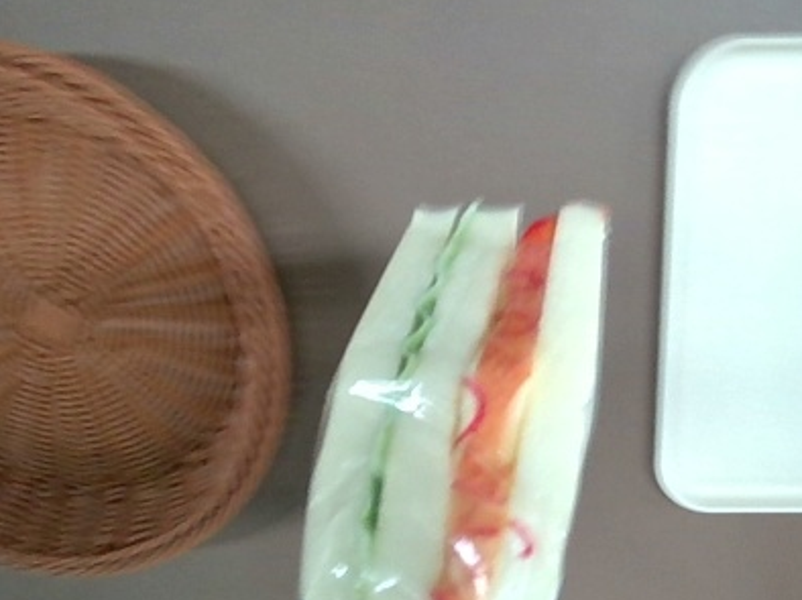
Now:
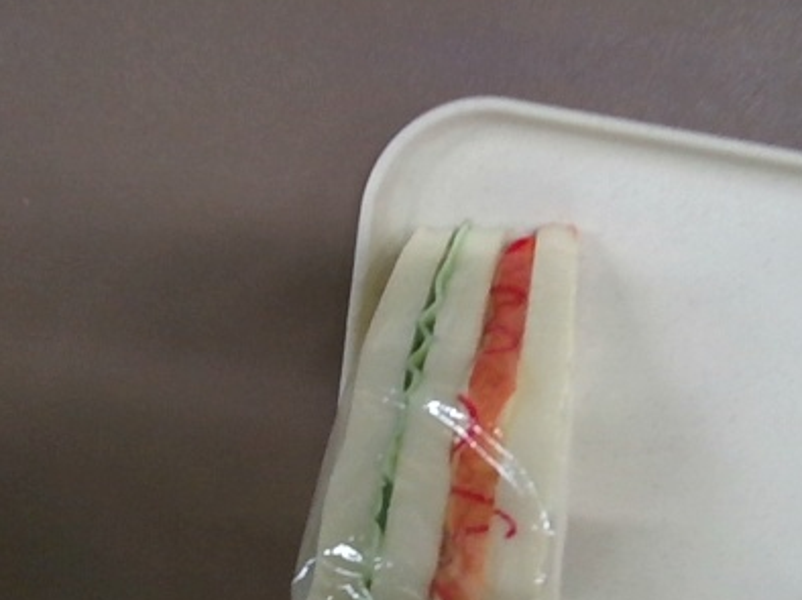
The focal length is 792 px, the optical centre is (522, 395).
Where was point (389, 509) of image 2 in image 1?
moved
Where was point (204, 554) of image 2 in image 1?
hidden
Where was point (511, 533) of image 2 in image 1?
moved
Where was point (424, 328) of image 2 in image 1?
moved
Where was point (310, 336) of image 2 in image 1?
[641, 191]
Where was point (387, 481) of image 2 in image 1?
moved
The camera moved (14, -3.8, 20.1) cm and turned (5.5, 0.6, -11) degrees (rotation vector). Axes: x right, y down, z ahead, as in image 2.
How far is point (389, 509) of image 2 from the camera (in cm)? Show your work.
In image 1: it moved, so can't triangulate
Depth by eye ≈ 15.7 cm
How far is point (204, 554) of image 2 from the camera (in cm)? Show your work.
In image 1: hidden, so can't triangulate
Depth by eye ≈ 25.9 cm
